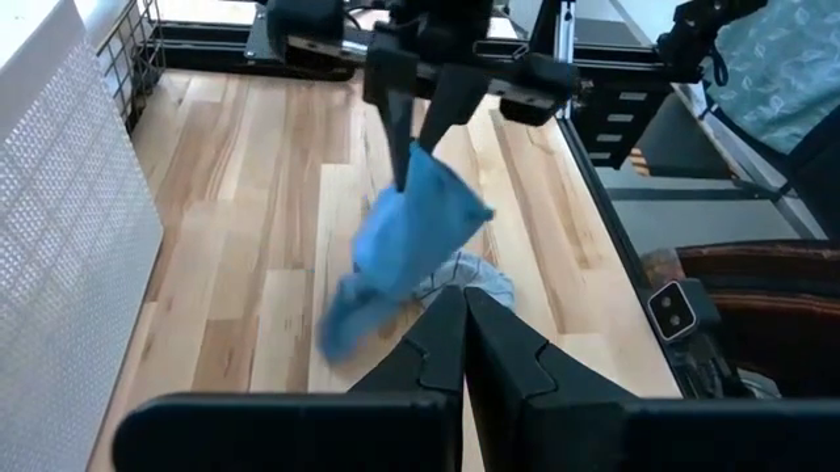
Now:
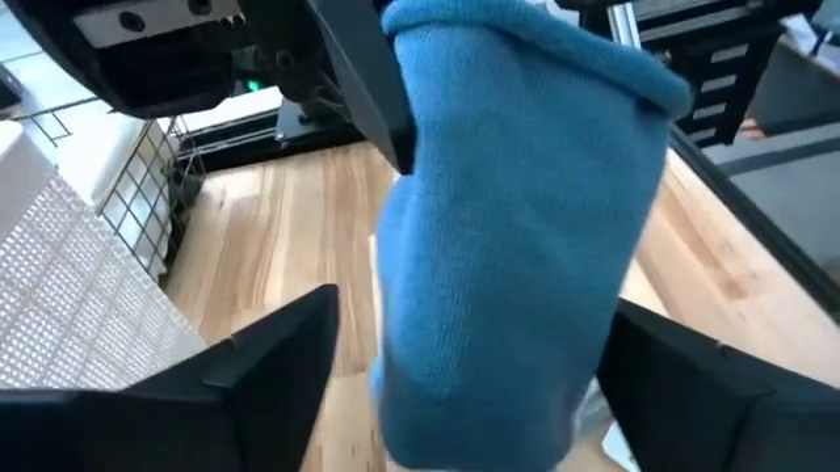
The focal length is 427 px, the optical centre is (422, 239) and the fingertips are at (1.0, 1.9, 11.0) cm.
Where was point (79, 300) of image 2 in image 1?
[89, 146]
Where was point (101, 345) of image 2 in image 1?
[97, 190]
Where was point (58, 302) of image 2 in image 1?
[76, 142]
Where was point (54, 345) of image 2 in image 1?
[68, 180]
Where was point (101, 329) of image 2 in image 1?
[99, 177]
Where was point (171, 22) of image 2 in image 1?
out of view
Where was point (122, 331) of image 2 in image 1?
[111, 184]
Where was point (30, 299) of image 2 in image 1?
[61, 133]
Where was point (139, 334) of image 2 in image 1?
[121, 192]
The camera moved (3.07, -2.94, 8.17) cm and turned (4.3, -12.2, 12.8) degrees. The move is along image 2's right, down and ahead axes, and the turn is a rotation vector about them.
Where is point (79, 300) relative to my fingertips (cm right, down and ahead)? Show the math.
In image 1: (89, 146)
Lens distortion: small
Corrected for the turn = (89, 146) rotated by (-4.3, 12.2, -12.8) degrees = (210, 245)
Shift in x = 210 − 79 = 131 px
Pixels from centre = 210 − 422 = -212 px
Depth = (focal length × move right − pixels from centre × move ahead) / shift = (427 × 3.07 − (-212) × 8.17) / 131 = (1310.89 − (-1732.04)) / 131 = 3042.93 / 131 = 23.2 cm
Right of the camera ≈ -19.0 cm
Down from the camera ≈ 3.4 cm
Offset = (right, down, depth) − fingertips = (-19.0, 3.4, 23.2) − (1.0, 1.9, 11.0) = (-20.0, 1.5, 12.2) cm
Between the fingers? no
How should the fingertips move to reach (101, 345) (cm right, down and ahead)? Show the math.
In image 1: (97, 190)
Lens distortion: small
Corrected for the turn = (97, 190) rotated by (-4.3, 12.2, -12.8) degrees = (223, 281)
Shift in x = 223 − 101 = 122 px
Pixels from centre = 223 − 422 = -199 px
Depth = (focal length × move right − pixels from centre × move ahead) / shift = (427 × 3.07 − (-199) × 8.17) / 122 = (1310.89 − (-1625.83)) / 122 = 2936.72 / 122 = 24.1 cm
Right of the camera ≈ -18.4 cm
Down from the camera ≈ 6.1 cm
Offset = (right, down, depth) − fingertips = (-18.4, 6.1, 24.1) − (1.0, 1.9, 11.0) = (-19.4, 4.2, 13.1) cm
Between the fingers? no
